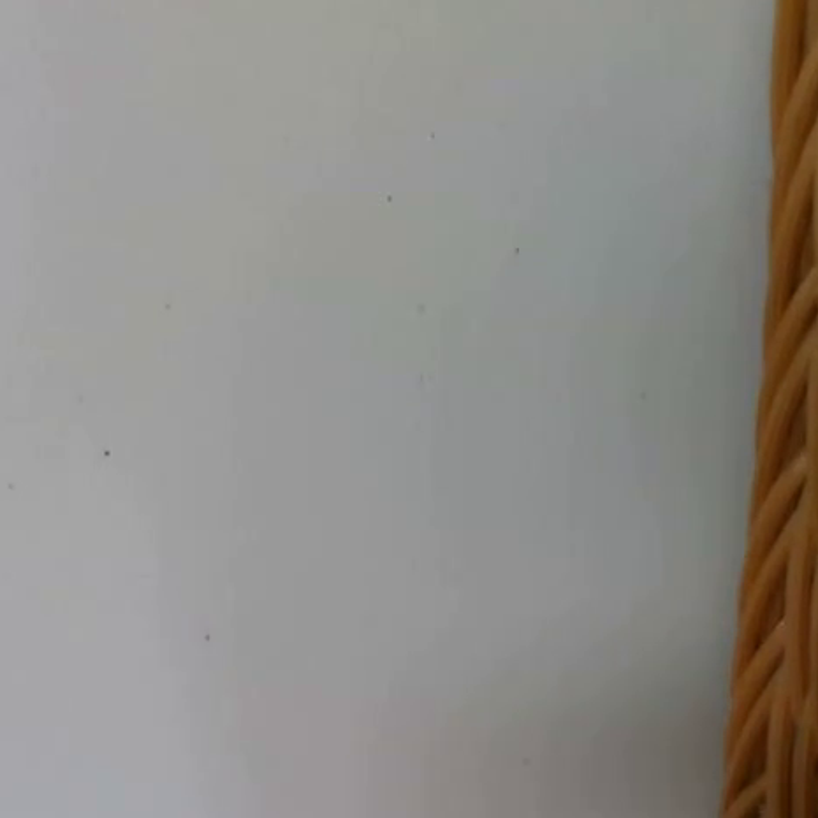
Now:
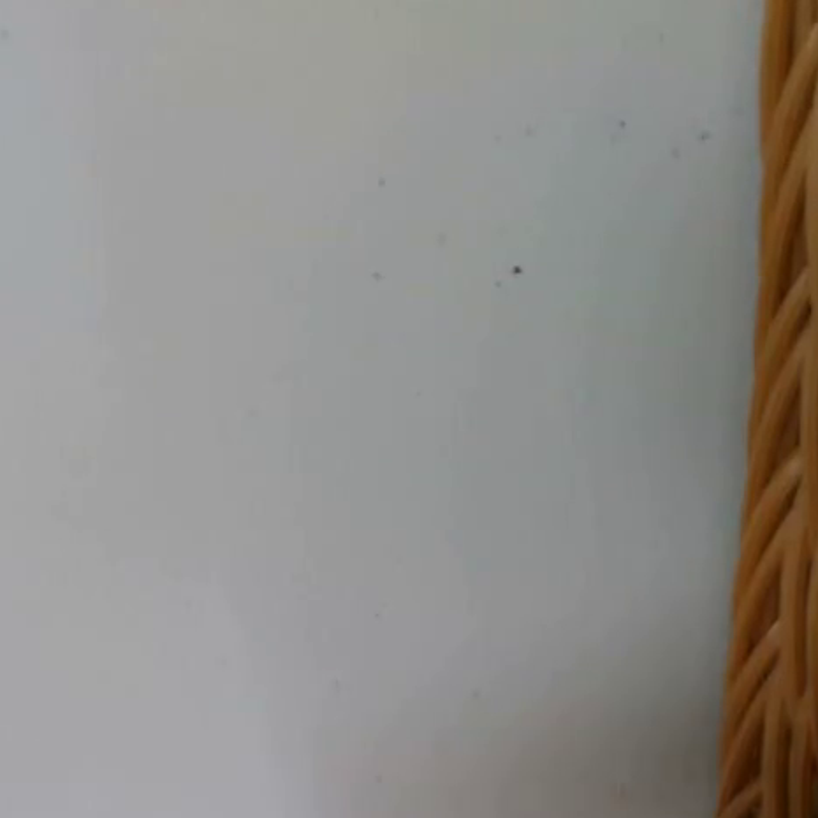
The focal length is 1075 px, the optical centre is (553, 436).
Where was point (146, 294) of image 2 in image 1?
out of view
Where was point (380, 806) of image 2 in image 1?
[422, 351]
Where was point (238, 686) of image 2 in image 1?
[297, 192]
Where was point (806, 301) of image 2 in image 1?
moved
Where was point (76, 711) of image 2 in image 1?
[148, 171]
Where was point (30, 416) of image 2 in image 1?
out of view
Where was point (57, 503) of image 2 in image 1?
out of view
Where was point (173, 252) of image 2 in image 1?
out of view
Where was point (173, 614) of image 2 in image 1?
[241, 101]
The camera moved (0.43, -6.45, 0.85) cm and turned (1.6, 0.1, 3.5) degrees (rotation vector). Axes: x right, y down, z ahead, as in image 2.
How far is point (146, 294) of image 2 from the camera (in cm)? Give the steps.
Match in image 1: out of view, so can't triangulate
Depth ≈ 13.9 cm
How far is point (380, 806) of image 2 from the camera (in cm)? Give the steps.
Match in image 1: (422, 351)
Lens distortion: small
With the camera's turn undone = (422, 351) rotated by (-1.6, -0.1, -3.5) degrees = (416, 389)
Parallax in y = 389 - 806 = -417 px
Pixels from centre = 389 - 436 = -47 px
Depth = (focal length * move down - pixels from centre * move ahead) / parallax = (1075 * (-6.45) - (-47) * 0.85) / (-417) = (-6933.75 - (-39.95)) / (-417) = -6893.8 / (-417) = 16.5 cm
